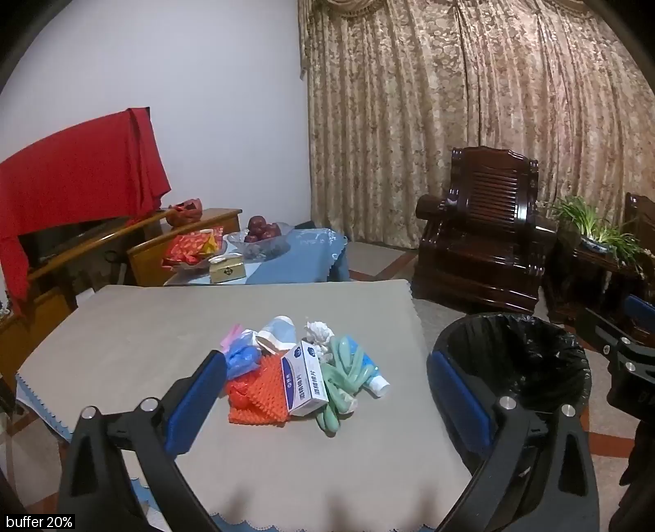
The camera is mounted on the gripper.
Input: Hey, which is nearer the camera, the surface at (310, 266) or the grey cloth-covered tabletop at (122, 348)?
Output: the grey cloth-covered tabletop at (122, 348)
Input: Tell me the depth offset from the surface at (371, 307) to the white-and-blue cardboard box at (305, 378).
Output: about -0.27 m
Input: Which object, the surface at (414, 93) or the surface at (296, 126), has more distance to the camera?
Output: the surface at (296, 126)
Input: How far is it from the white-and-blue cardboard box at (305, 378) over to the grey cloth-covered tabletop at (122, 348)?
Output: about 0.52 m
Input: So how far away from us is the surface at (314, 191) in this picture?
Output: about 2.71 m
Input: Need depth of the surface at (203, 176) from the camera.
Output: about 1.70 m
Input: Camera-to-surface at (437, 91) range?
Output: about 1.50 m
